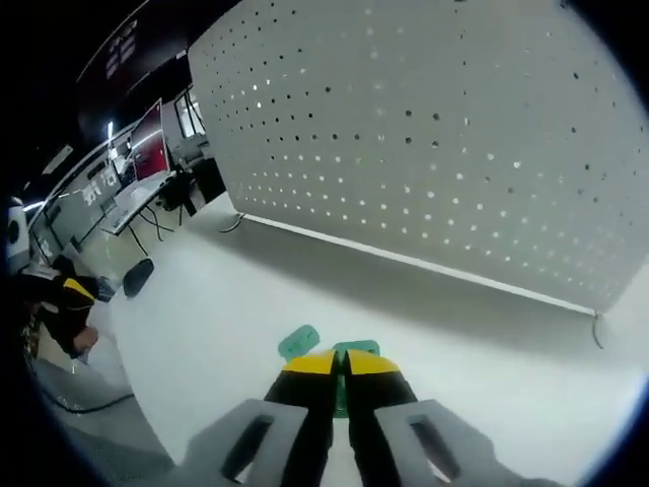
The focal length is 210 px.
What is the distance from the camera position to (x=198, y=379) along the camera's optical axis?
0.566 feet

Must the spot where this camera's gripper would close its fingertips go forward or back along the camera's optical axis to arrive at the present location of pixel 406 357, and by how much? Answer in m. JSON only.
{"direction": "forward", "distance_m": 0.052}

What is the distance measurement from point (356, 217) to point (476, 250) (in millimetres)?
148

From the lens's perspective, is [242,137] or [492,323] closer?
[492,323]

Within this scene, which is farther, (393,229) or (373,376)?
(393,229)

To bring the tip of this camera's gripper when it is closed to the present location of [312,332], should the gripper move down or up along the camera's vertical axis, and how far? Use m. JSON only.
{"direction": "down", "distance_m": 0.029}

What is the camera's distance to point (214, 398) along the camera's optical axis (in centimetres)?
15.8

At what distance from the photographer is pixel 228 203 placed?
480mm

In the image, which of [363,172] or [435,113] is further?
[363,172]

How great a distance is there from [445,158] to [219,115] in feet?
1.057

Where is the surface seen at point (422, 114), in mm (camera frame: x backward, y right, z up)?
(-144, 71, 113)

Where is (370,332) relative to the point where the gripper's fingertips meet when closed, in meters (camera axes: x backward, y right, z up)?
(-0.078, 0.022, -0.029)

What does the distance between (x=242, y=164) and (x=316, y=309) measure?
0.252m

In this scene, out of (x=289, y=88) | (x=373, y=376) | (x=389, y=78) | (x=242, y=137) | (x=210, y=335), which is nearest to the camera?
(x=373, y=376)

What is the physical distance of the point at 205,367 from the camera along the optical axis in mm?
185

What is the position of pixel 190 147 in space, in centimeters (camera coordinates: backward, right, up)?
(-272.1, -252.0, 174.0)

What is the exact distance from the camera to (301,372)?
76 millimetres

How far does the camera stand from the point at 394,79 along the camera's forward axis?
133 millimetres

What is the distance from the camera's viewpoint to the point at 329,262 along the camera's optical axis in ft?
0.939

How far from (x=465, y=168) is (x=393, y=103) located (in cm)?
8.5

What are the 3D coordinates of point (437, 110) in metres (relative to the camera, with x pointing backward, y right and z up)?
(-0.134, 0.082, 0.114)

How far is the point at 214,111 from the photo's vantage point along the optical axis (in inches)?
9.77

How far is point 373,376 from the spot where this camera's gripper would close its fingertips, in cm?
5.1

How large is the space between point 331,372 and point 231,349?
0.182 m

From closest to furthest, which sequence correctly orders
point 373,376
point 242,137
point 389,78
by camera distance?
point 373,376 < point 389,78 < point 242,137

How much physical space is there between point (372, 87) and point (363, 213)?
5.69 inches

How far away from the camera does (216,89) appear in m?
0.216
